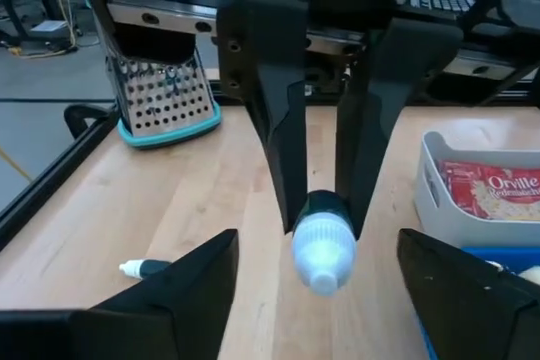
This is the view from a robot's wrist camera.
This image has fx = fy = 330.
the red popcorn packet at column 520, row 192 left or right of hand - right
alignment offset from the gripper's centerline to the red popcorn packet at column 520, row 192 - 23.1 cm to the right / 6.7 cm down
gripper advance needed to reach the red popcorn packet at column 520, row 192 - 21.4 cm
